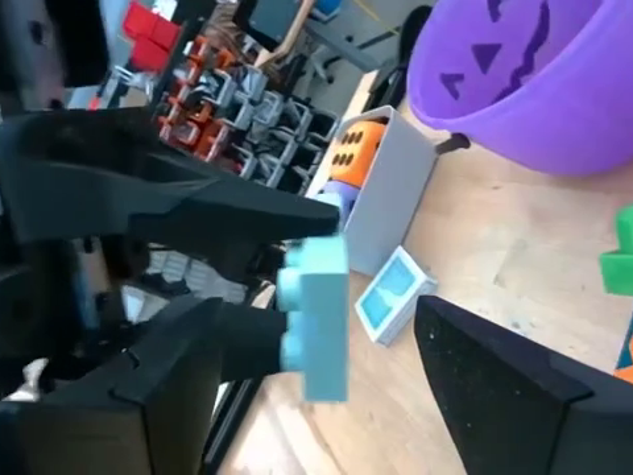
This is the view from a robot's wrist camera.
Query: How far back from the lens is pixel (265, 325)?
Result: Approximately 124 mm.
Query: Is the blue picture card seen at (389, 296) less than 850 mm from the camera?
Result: Yes.
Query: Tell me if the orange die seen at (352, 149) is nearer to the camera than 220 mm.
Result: No.
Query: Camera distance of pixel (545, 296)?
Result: Approximately 339 mm.
